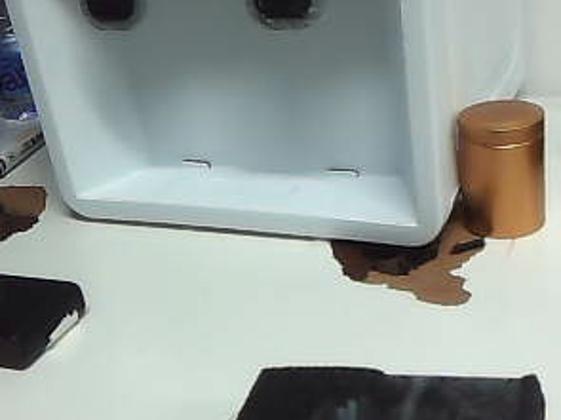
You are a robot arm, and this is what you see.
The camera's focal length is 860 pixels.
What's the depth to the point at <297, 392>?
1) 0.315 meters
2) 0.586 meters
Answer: 1
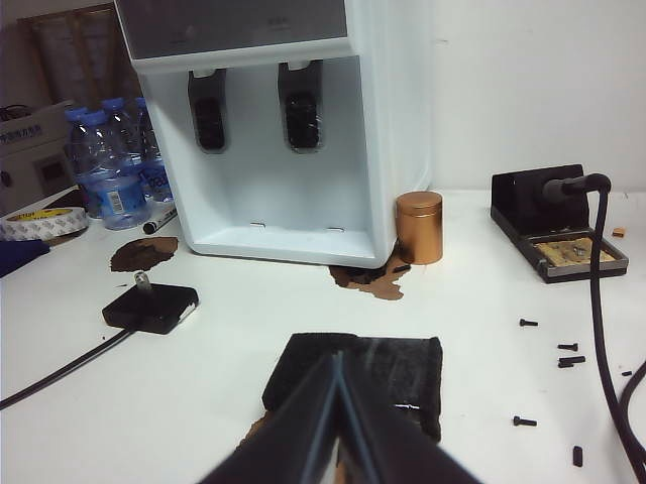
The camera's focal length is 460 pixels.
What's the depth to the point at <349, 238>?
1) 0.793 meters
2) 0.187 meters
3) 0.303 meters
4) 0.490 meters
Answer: 4
